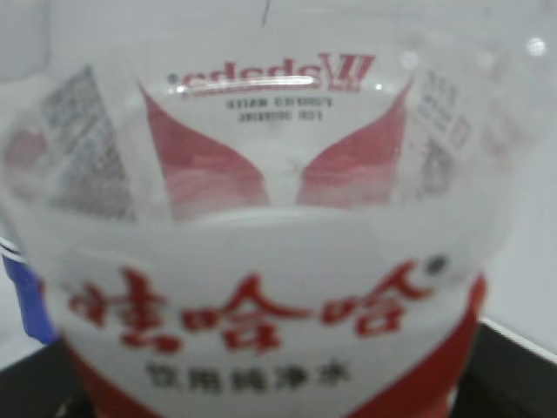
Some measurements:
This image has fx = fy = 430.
Input: Give me the range from the camera to the surface at x=533, y=294. [centimeters] Leave out the unit.
Output: 35.0
Input: How distant is the surface at x=84, y=397 from the surface at x=454, y=396? [centimeters] Leave out the unit.
Output: 5.4
Input: whats closer to the camera the surface at x=1, y=334 or the surface at x=532, y=305
Output: surface at x=1, y=334
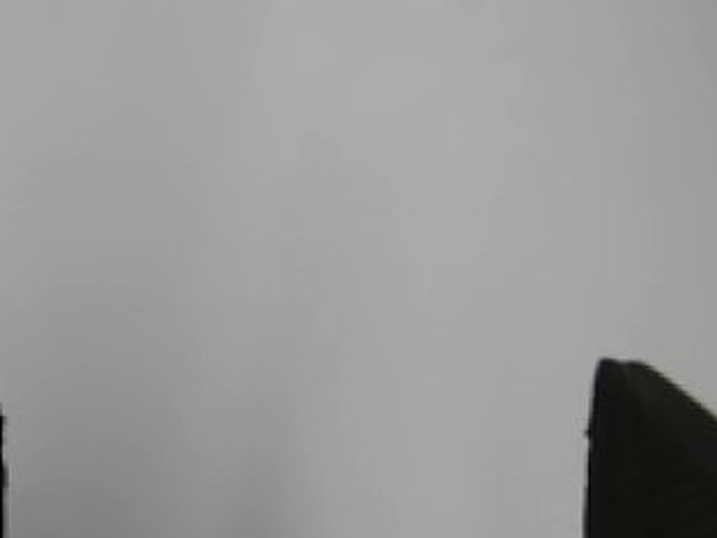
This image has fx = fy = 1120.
Input: Give me the range from the camera to the surface at x=361, y=162. [centimeters] Leave out the unit.
Output: 43.7
Input: How distant is the surface at x=373, y=251 from the surface at x=361, y=162? [centimeters] Leave out the unit.
Output: 4.1
Input: whats closer to the camera the surface at x=373, y=251 or the surface at x=26, y=513
Output: surface at x=26, y=513
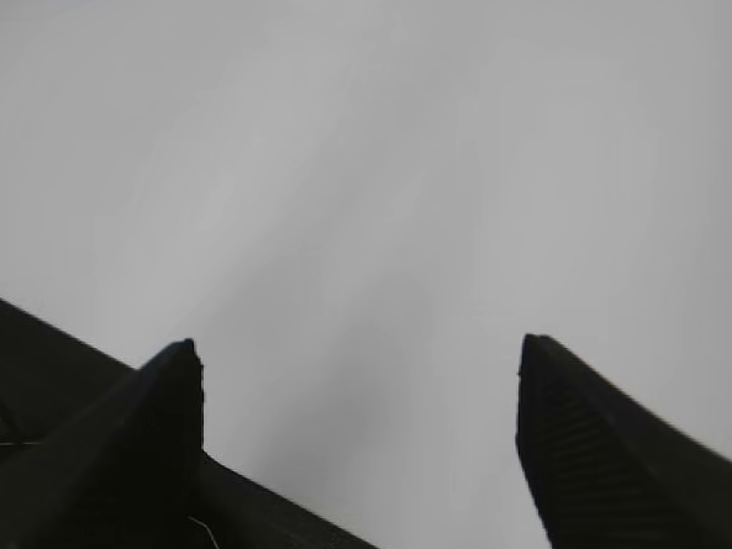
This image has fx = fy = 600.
Input: Give me the range from the camera to the surface at x=623, y=235. [centimeters] Leave out the unit.
Output: 46.4
Input: How distant is the surface at x=491, y=90 from the surface at x=363, y=396? [centimeters] Leave out the unit.
Output: 27.9
Input: whats closer to the camera the surface at x=441, y=91 or the surface at x=162, y=323
Output: surface at x=162, y=323
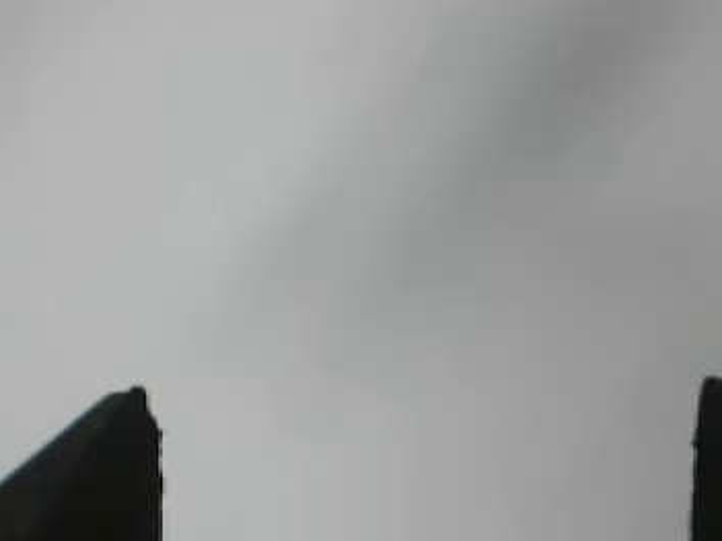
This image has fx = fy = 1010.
Input: Give me the range from the camera to the surface at x=502, y=110. [centimeters] Leave out the unit.
Output: 27.7
Input: How distant is the surface at x=539, y=305 from the surface at x=669, y=81? [centimeters] Leave out the unit.
Output: 7.2
